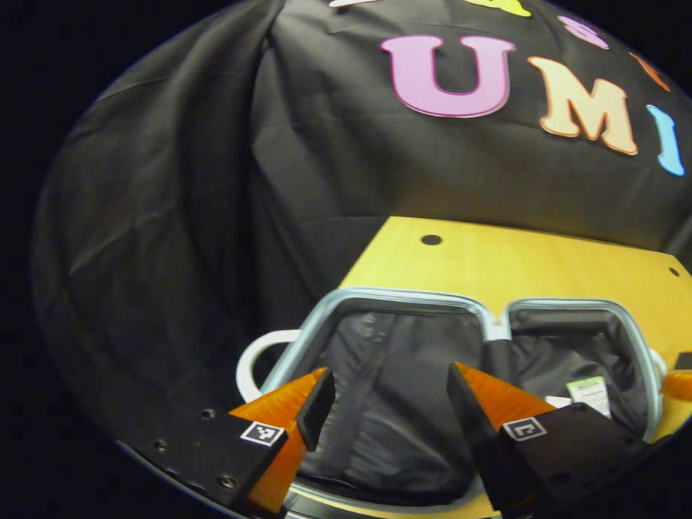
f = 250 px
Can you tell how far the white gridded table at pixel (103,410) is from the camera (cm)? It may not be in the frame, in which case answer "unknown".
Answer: unknown
Locate a yellow table and estimate the distance from the camera (cm). It may not be in the frame, in which case answer "unknown".
Answer: (549,264), 39.4 cm
Find the suitcase and give the pixel. It may not be in the frame, in which case answer "unknown".
Answer: (488,313)
